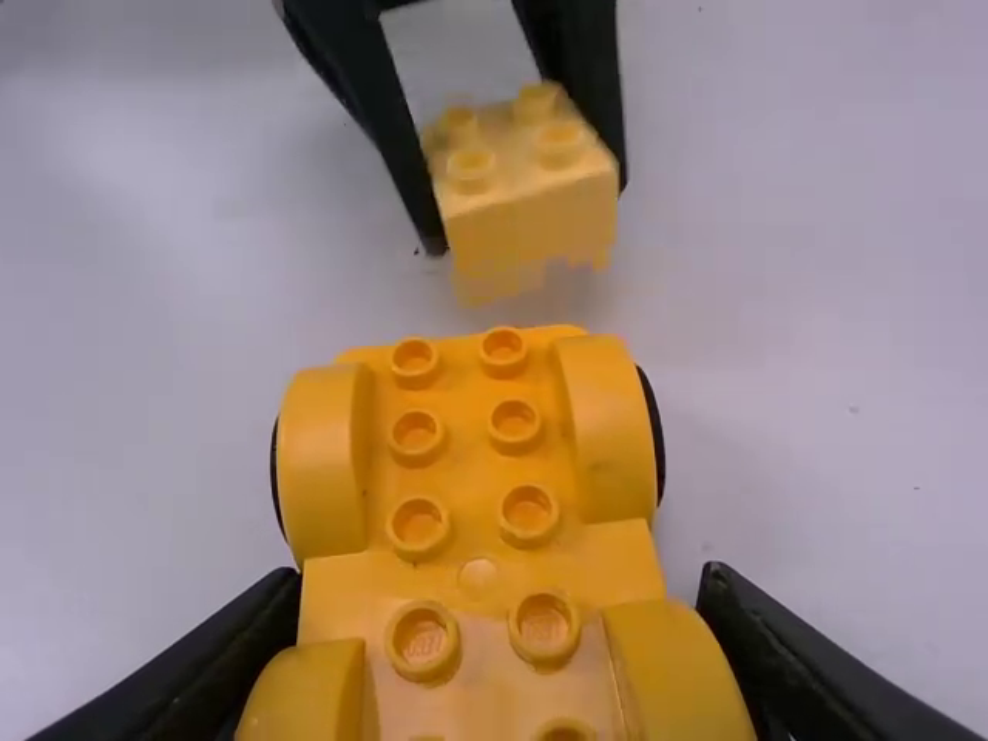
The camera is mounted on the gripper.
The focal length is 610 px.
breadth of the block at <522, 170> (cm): 3.3
